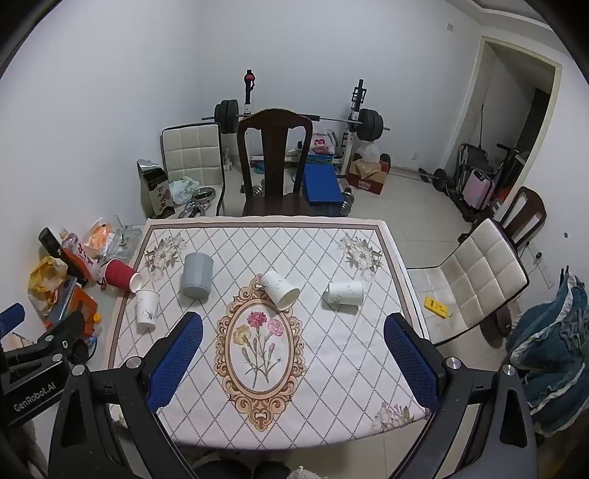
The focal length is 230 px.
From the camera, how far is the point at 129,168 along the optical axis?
34.61 inches

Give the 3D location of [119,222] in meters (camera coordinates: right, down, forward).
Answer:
(-0.657, -0.108, 0.676)

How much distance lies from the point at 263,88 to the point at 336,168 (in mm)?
1137

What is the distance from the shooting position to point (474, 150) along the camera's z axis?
6.777 ft

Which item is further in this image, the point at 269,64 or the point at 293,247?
the point at 269,64

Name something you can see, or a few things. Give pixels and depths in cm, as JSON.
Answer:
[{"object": "red ribbed cup", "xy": [120, 275], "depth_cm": 51.2}, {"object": "grey mug", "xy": [198, 275], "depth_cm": 53.8}, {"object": "patterned tablecloth", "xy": [331, 361], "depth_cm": 49.4}, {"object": "white padded chair", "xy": [475, 273], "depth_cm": 83.9}, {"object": "barbell rack", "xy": [356, 105], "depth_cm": 172.3}, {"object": "white paper cup", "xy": [146, 308], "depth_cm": 47.8}]

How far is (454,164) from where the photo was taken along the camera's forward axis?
2.40 m

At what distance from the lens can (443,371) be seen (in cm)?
6.4

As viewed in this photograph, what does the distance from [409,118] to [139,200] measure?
8.888ft

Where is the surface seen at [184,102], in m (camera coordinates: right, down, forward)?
(-0.863, -1.185, 1.388)

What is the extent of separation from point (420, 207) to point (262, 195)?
68.88 inches

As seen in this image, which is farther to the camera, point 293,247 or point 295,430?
point 293,247

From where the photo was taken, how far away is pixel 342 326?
55.6 centimetres

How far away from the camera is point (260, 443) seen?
356 millimetres

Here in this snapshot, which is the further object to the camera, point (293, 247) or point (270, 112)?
point (270, 112)

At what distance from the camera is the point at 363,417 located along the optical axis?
1.322 ft

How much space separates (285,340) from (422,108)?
2752 mm

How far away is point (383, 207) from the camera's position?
208.9 centimetres
